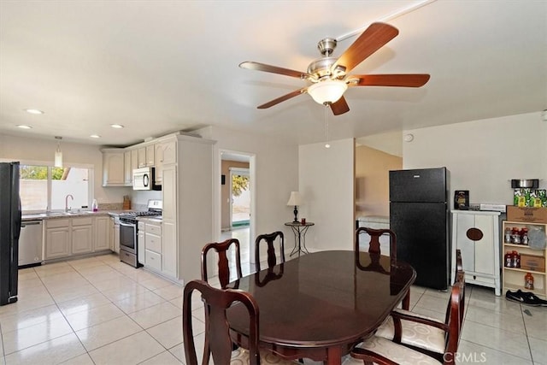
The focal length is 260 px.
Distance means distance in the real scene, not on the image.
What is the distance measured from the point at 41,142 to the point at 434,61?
6.53m

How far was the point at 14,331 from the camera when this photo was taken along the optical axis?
2.50 meters

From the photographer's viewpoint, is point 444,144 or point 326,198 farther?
point 326,198

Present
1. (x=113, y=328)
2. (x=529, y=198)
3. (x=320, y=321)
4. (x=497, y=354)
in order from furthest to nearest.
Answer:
(x=529, y=198)
(x=113, y=328)
(x=497, y=354)
(x=320, y=321)

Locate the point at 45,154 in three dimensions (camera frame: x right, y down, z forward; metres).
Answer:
(-4.48, -0.55, 5.09)

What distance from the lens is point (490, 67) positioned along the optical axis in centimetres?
214

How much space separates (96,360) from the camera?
6.84 ft

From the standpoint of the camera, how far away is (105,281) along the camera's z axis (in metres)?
3.82

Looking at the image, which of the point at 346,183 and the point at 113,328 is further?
the point at 346,183

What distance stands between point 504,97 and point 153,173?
5070 millimetres

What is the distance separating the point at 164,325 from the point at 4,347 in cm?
128

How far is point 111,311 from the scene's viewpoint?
114 inches

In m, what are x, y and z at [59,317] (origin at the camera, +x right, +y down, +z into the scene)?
(-2.28, 1.44, 2.76)

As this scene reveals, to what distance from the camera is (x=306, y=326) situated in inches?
49.6

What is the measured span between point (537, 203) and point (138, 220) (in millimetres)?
5703

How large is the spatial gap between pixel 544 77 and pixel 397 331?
262 centimetres

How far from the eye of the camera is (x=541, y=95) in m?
2.78

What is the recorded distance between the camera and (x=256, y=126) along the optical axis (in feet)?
13.5

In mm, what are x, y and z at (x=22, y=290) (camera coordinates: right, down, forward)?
(-3379, 1451, 3490)

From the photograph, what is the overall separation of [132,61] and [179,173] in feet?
6.22

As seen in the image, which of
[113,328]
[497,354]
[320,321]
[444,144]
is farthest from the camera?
[444,144]

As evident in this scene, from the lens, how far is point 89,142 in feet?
17.8
